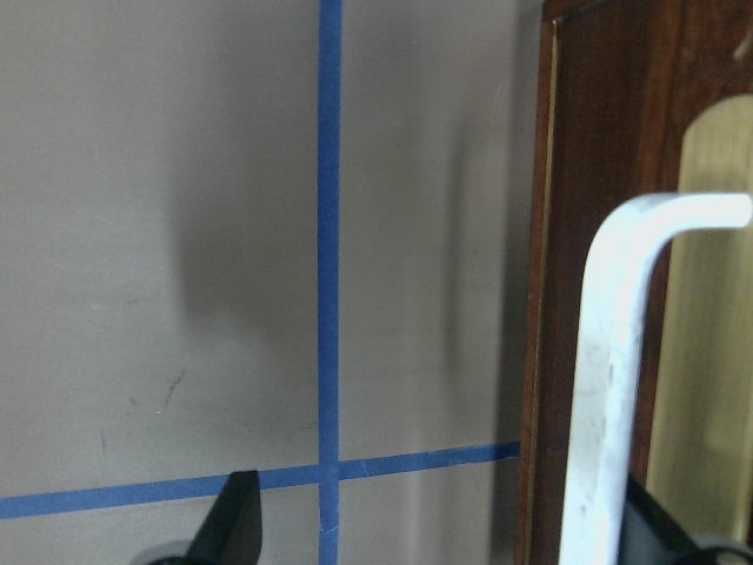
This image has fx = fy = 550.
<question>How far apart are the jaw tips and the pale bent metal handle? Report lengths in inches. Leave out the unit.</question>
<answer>3.5</answer>
